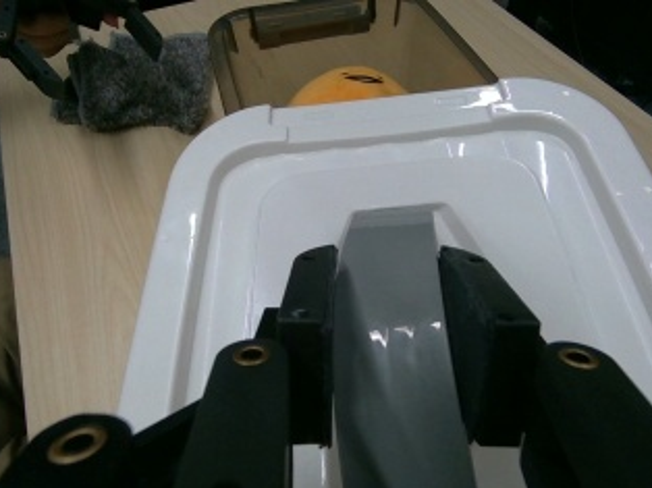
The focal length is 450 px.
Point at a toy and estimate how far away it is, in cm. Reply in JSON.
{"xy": [349, 86], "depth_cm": 31.0}
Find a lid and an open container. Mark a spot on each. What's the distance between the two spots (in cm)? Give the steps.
Lid: pixel (246, 208), depth ≈ 17.2 cm
Open container: pixel (422, 40), depth ≈ 34.1 cm
Offset in the image plane ≈ 17.3 cm
Depth offset = 34.1 - 17.2 = 16.9 cm
Distance = √(offset in the image plane² + depth offset²) = √(17.3² + 16.9²) = 24.2 cm
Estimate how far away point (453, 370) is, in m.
0.09
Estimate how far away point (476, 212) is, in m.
0.16
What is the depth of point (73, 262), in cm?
35.3
